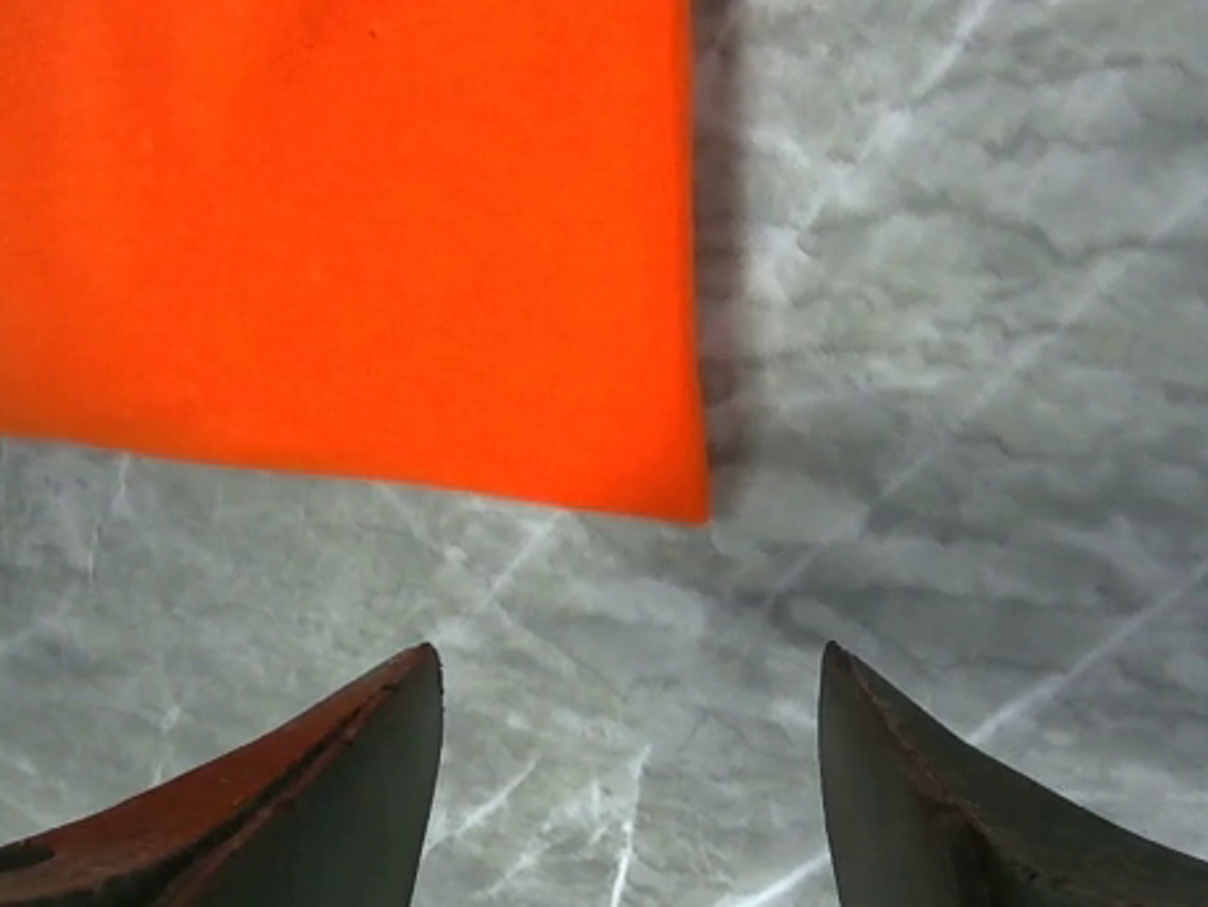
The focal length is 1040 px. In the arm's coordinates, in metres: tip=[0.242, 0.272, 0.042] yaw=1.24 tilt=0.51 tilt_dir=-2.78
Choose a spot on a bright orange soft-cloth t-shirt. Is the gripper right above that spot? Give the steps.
Bright orange soft-cloth t-shirt: pixel (280, 196)
Where the gripper would land: (692, 579)
Error right in the picture ≈ -0.057 m
Error up in the picture ≈ 0.062 m
Picture right, in the arm's axes = (cos(yaw), sin(yaw)) = (cos(1.24), sin(1.24)) = (0.325, 0.946)
Picture up, in the arm's axes = (-sin(yaw), cos(yaw)) = (-0.946, 0.325)
Move = error right × picture right + error up × picture up = -0.057 × (0.325, 0.946) + 0.062 × (-0.946, 0.325) = (-0.077, -0.034) m
Goal = tip + move = (0.242, 0.272) + (-0.077, -0.034) = (0.165, 0.238) m
Length of the move = √((-0.077)² + (-0.034)²) = 0.084 m
Lined up (within 0.02 m)? 0.084 ≥ 0.02, so no
